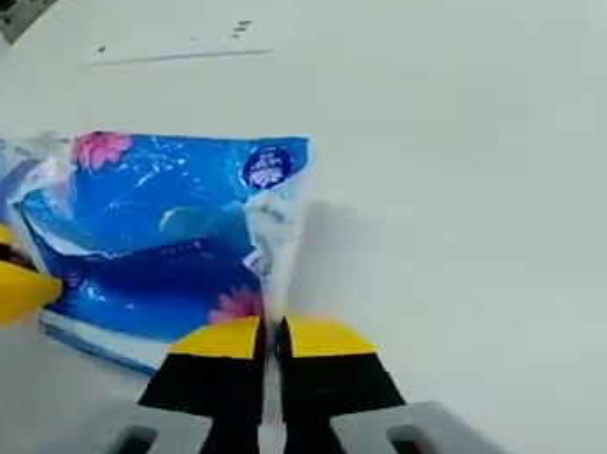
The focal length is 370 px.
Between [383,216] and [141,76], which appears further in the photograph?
[141,76]

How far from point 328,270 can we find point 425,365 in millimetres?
60

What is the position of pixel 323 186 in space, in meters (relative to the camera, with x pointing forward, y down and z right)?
(0.184, -0.020, 0.010)

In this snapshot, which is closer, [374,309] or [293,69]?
[374,309]

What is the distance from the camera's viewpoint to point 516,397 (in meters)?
0.116

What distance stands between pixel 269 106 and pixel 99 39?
32.2cm

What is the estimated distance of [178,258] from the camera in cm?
14.0

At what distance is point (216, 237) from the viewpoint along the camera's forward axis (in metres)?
0.138

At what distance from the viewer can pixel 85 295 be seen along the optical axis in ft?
0.513

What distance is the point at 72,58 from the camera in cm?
37.2

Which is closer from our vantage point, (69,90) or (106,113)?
(106,113)

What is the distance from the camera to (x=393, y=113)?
0.636ft

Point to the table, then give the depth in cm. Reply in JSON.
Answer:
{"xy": [527, 92], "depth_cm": 17.5}

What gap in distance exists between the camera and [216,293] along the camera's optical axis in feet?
0.472

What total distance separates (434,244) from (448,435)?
0.107 metres

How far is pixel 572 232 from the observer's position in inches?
5.35

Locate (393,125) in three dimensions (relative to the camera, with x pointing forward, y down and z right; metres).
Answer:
(0.190, -0.053, 0.049)

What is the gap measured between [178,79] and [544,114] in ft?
0.866
